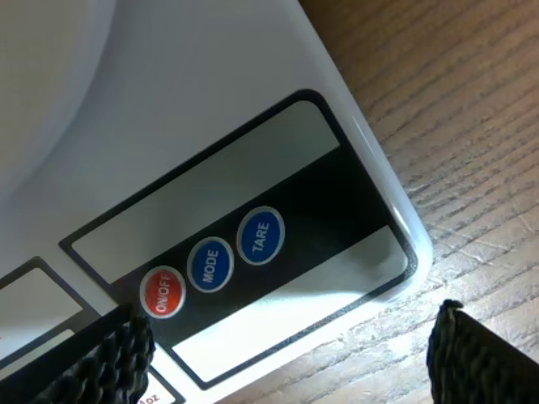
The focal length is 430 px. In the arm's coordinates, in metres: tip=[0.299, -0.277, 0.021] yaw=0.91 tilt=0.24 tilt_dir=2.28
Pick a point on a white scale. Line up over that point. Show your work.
White scale: at (211, 208)
Where the gripper would land: (288, 305)
Gap right in the picture ≈ -0.019 m
Gap up in the picture ≈ 0.027 m
Picture right, in the arm's axes = (cos(yaw), sin(yaw)) = (cos(0.91), sin(0.91)) = (0.614, 0.790)
Picture up, in the arm's axes = (-sin(yaw), cos(yaw)) = (-0.790, 0.614)
Move = gap right × picture right + gap up × picture up = -0.019 × (0.614, 0.790) + 0.027 × (-0.790, 0.614) = (-0.033, 0.002) m
Goal = tip + move = (0.299, -0.277) + (-0.033, 0.002) = (0.266, -0.275) m
Length of the move = √((-0.033)² + 0.002²) = 0.033 m
Lined up before the move (within 0.02 m)? 0.033 ≥ 0.02, so no
